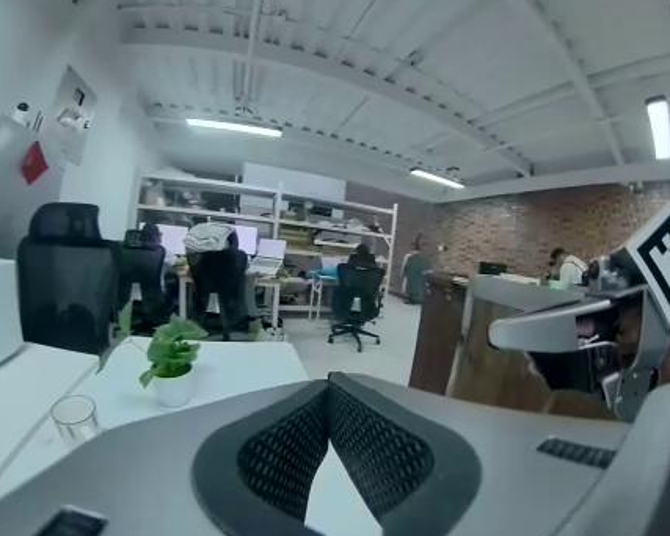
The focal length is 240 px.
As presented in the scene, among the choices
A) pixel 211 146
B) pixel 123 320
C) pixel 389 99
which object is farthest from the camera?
pixel 211 146

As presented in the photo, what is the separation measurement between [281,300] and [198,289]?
190.8 cm

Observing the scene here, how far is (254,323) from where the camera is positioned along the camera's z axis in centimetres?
258.1

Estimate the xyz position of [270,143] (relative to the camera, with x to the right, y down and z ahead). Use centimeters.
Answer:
(-104.9, -205.1, 352.6)

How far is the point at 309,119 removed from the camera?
9.754ft

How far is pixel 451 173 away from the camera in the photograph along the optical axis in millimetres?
4251

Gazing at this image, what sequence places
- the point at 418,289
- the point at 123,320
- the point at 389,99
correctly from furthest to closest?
the point at 418,289 > the point at 389,99 > the point at 123,320

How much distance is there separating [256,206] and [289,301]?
8.846ft

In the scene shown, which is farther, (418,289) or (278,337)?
(418,289)

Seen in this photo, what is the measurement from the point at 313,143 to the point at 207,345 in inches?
134.16

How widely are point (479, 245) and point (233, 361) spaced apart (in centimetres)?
466.2

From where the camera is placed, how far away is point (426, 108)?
7.249ft

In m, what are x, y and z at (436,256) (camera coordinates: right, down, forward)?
(2.287, -0.256, 5.098)

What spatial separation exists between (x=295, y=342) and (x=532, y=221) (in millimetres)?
3991

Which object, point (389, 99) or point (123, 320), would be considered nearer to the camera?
point (123, 320)

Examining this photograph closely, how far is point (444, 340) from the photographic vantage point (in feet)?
3.011

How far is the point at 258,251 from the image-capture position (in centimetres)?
276.7

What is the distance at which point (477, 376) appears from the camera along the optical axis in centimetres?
71.1

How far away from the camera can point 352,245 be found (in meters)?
3.656

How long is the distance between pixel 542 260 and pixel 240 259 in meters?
4.112

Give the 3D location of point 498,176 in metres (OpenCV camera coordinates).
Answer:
(3.026, -1.671, 3.733)

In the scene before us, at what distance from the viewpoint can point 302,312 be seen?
3.771m
